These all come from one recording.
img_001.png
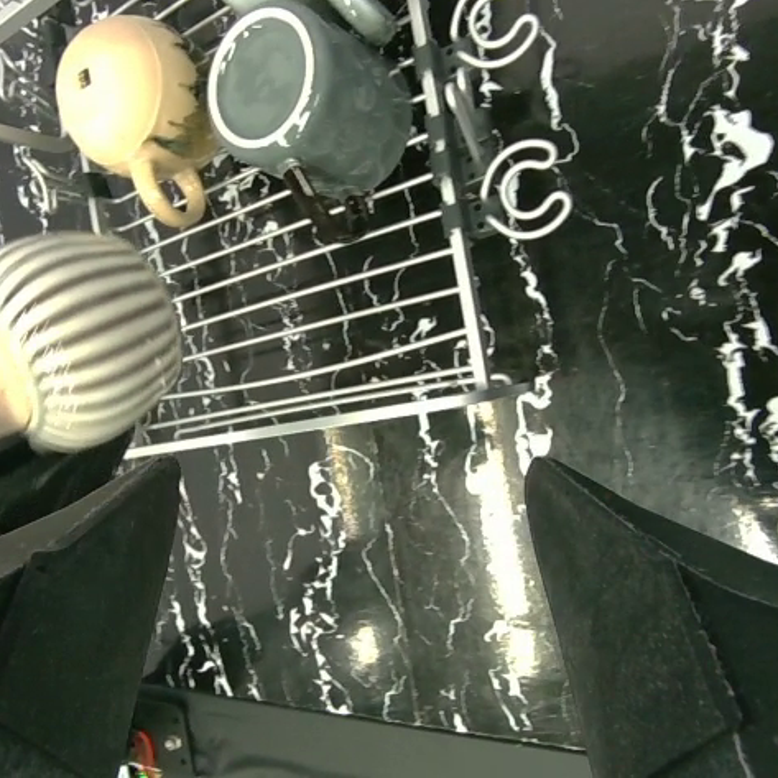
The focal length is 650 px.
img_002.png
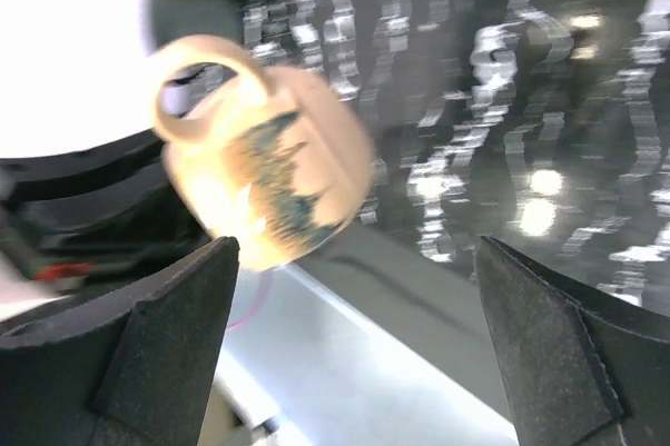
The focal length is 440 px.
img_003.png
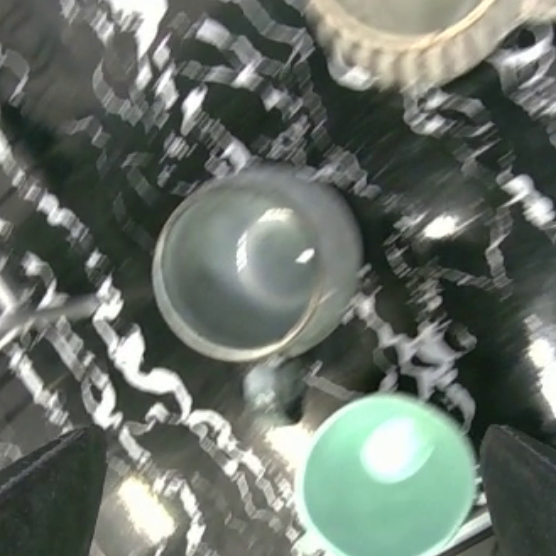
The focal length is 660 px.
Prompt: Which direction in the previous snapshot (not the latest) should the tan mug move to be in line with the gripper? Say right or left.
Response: Right.

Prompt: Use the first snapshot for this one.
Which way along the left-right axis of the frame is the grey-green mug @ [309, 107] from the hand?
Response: Left.

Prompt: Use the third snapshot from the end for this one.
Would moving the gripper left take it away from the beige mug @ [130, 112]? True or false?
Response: False.

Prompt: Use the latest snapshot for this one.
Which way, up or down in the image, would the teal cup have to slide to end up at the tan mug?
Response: Up.

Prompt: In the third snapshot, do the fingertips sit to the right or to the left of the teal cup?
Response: Left.

